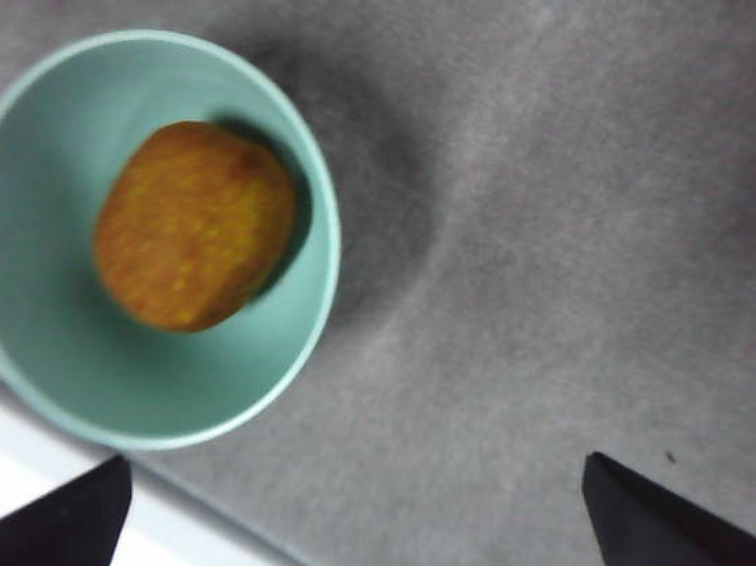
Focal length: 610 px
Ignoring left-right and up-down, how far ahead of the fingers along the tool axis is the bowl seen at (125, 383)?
The bowl seen at (125, 383): 8.1 cm.
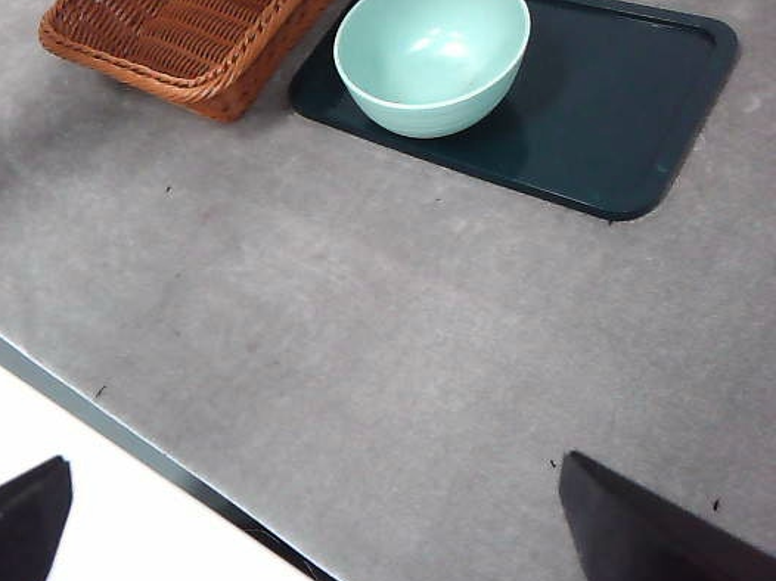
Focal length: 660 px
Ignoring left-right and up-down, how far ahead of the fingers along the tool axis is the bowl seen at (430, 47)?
The bowl seen at (430, 47): 39.9 cm.
